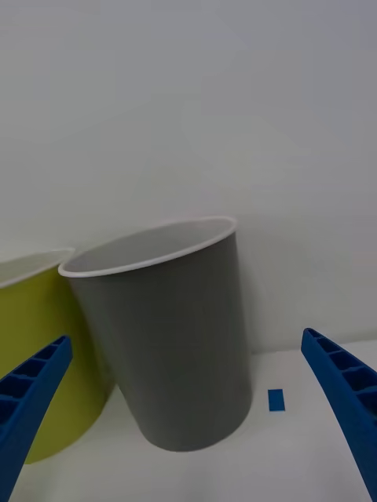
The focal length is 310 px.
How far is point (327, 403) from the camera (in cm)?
36.1
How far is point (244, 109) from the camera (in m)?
0.39
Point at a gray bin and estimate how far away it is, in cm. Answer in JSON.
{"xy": [172, 345], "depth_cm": 29.8}
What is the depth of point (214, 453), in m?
0.33
